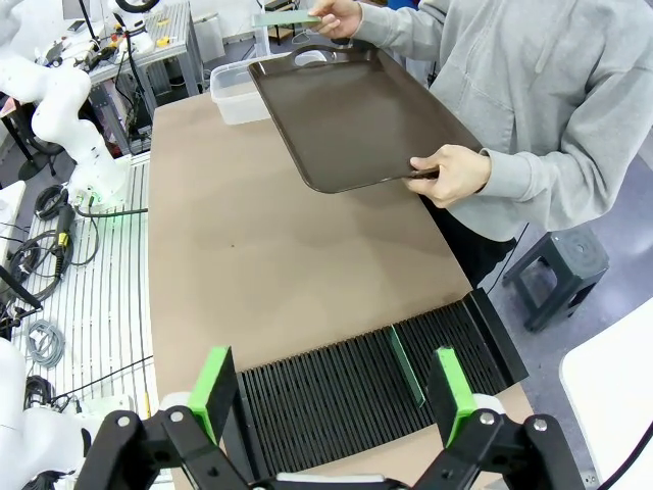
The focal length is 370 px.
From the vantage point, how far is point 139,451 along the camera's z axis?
0.082 meters

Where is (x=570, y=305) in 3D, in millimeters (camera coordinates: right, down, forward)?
(1160, 248, 1448)

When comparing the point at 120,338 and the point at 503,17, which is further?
the point at 120,338

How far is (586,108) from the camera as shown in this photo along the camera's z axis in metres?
0.416

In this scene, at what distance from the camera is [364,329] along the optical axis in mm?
613

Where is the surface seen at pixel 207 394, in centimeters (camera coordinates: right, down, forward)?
(-3.7, 4.5, 10.6)

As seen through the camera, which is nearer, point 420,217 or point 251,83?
point 420,217

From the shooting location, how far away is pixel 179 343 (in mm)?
606

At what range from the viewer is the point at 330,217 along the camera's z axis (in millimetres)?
748

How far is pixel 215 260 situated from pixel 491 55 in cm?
63.2

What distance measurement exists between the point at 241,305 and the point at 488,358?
0.442m

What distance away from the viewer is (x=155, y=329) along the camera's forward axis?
2.039 feet

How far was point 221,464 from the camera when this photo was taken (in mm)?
75

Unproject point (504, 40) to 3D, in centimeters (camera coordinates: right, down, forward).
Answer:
(28.6, -34.1, 46.6)

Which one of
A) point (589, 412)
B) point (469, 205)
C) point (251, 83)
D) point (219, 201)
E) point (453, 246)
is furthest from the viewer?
point (251, 83)

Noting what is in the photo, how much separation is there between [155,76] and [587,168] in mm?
2534

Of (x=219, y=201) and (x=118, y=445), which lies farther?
(x=219, y=201)

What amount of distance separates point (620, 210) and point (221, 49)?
134.08 inches

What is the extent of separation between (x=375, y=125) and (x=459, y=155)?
0.610 feet

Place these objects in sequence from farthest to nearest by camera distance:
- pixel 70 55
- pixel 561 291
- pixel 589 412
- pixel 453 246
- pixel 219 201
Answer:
1. pixel 70 55
2. pixel 561 291
3. pixel 453 246
4. pixel 219 201
5. pixel 589 412

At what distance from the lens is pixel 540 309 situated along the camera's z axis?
142.4 cm

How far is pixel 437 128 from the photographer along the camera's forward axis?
61.1 centimetres

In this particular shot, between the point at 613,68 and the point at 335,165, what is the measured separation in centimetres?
45.3
